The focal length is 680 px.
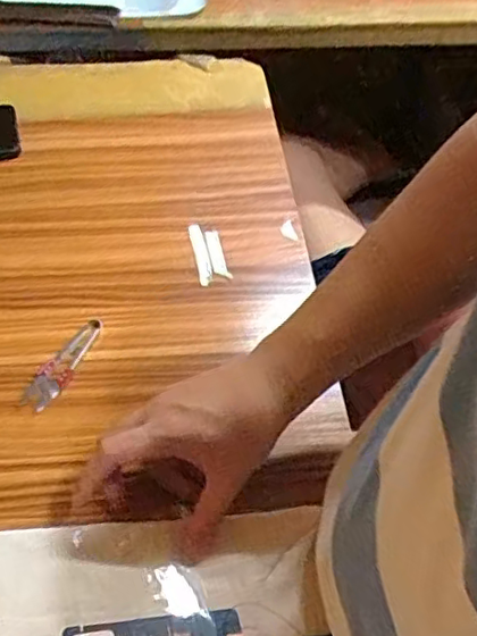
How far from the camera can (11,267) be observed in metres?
0.635

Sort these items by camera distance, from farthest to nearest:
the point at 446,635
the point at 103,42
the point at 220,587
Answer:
1. the point at 103,42
2. the point at 220,587
3. the point at 446,635

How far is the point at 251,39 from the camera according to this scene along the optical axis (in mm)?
940

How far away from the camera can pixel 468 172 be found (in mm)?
464

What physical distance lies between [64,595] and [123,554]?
5.0cm

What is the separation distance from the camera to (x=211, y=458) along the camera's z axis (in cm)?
45.4

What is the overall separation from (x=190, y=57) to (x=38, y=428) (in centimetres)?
53.7

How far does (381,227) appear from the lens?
48.6 centimetres

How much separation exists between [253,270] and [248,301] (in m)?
0.040

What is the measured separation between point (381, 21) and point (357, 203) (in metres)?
0.604

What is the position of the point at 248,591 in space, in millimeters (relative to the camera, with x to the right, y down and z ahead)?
(6, 193, 462)

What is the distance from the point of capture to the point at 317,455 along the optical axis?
0.555 metres

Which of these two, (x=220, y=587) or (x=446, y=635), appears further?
(x=220, y=587)

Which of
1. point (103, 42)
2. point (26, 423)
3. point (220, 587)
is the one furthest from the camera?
point (103, 42)

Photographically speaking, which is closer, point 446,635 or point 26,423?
point 446,635

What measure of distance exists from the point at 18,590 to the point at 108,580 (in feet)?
0.203

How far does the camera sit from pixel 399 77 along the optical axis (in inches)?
52.63

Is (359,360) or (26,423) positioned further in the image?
(26,423)

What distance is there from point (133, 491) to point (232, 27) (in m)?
0.668

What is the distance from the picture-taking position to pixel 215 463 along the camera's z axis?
0.456 metres

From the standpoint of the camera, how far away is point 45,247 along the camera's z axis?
65.8cm

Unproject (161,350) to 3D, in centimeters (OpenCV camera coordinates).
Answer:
(-7.0, 3.1, 59.9)

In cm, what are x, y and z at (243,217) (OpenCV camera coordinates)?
(0.1, -9.9, 71.4)
